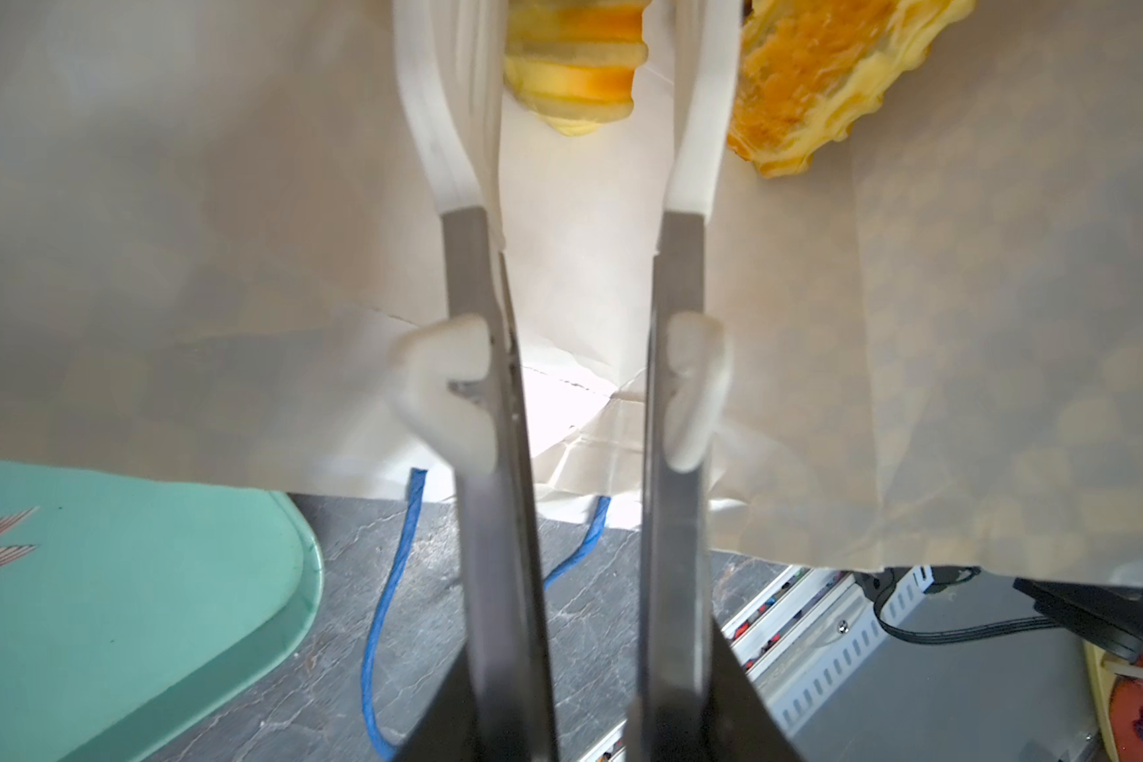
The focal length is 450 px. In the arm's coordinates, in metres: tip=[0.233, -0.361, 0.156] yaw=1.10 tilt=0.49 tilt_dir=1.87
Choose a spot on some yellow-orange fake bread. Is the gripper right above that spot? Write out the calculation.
Yellow-orange fake bread: pixel (574, 29)
Spot straight below the gripper: (478, 432)
Error right in the picture ~ 0.028 m
Error up in the picture ~ 0.149 m
Picture right, in the arm's axes = (cos(yaw), sin(yaw)) = (cos(1.10), sin(1.10)) = (0.454, 0.891)
Picture up, in the arm's axes = (-sin(yaw), cos(yaw)) = (-0.891, 0.454)
Move = error right * picture right + error up * picture up = 0.028 * (0.454, 0.891) + 0.149 * (-0.891, 0.454) = (-0.120, 0.093) m
Goal = tip + move = (0.233, -0.361) + (-0.120, 0.093) = (0.113, -0.268) m
Length of the move = sqrt((-0.120)**2 + 0.093**2) = 0.152 m
Lined up (within 0.02 m)? 0.152 >= 0.02, so no
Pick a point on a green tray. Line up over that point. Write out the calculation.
Green tray: pixel (120, 627)
Spot straight below the gripper: (478, 432)
Error right in the picture ~ -0.145 m
Error up in the picture ~ -0.061 m
Picture right, in the arm's axes = (cos(yaw), sin(yaw)) = (cos(1.10), sin(1.10)) = (0.454, 0.891)
Picture up, in the arm's axes = (-sin(yaw), cos(yaw)) = (-0.891, 0.454)
Move = error right * picture right + error up * picture up = -0.145 * (0.454, 0.891) + (-0.061) * (-0.891, 0.454) = (-0.011, -0.157) m
Goal = tip + move = (0.233, -0.361) + (-0.011, -0.157) = (0.222, -0.518) m
Length of the move = sqrt((-0.011)**2 + (-0.157)**2) = 0.157 m
Lined up already (within 0.02 m)? 0.157 >= 0.02, so no
